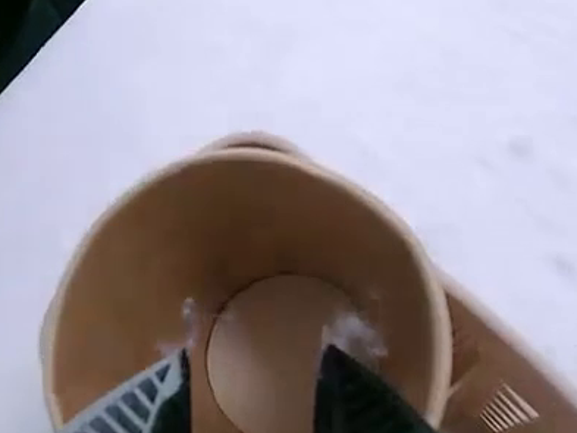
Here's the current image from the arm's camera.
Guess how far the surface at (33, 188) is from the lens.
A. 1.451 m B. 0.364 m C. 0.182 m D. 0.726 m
B.

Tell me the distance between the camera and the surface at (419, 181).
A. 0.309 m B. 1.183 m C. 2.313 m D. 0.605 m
A.

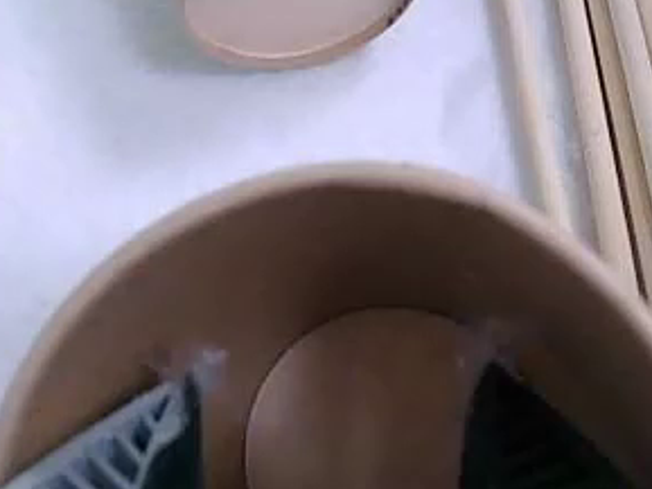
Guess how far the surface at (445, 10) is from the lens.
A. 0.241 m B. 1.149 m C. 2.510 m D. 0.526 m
A.

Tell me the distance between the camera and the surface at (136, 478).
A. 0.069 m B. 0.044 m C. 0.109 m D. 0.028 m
C.

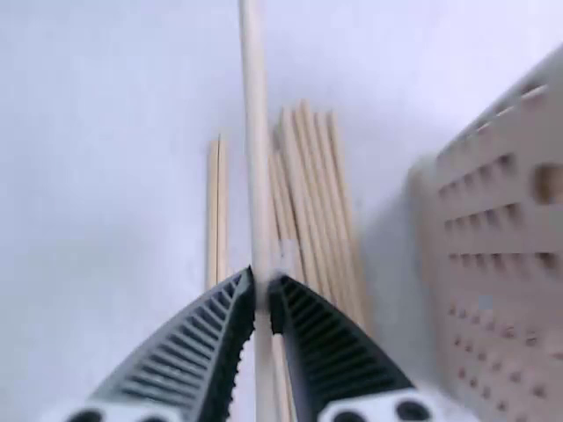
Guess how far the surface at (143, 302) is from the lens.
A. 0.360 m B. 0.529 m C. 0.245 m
C.

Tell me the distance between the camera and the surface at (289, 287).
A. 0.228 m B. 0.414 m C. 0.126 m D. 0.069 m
C.

